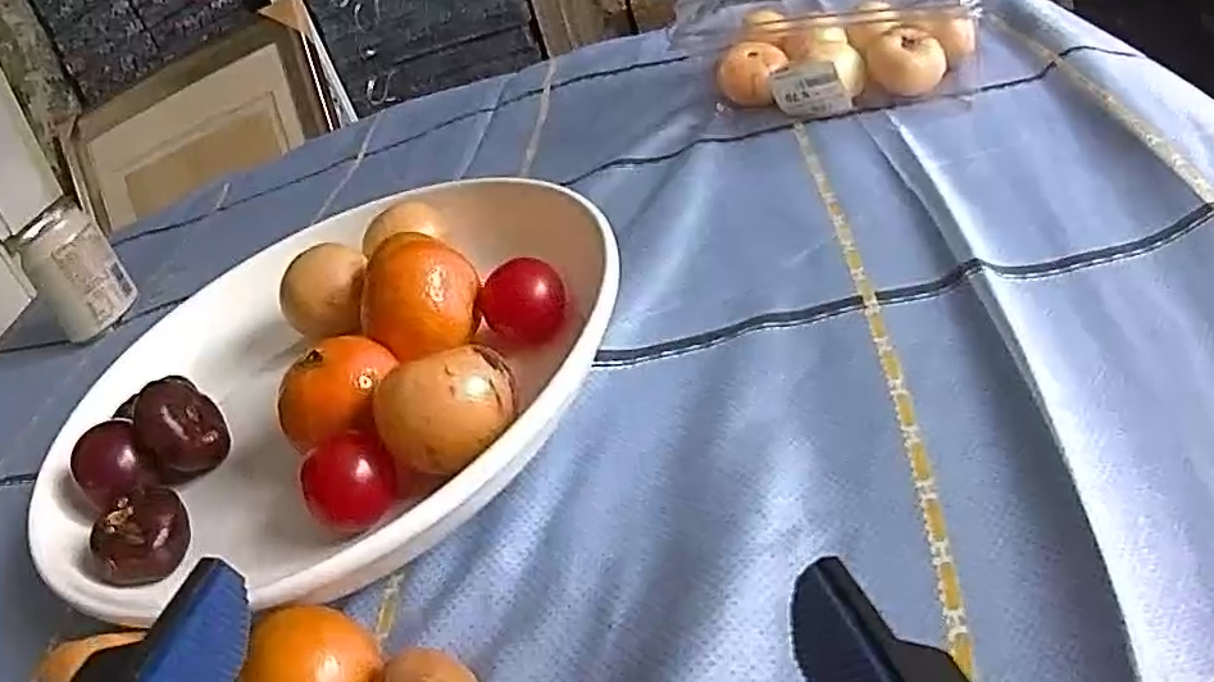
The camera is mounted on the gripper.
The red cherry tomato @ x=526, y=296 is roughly 1 in across.
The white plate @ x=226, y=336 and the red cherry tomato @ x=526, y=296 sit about 7 in from each other.
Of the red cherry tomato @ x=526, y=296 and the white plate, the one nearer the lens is the red cherry tomato.
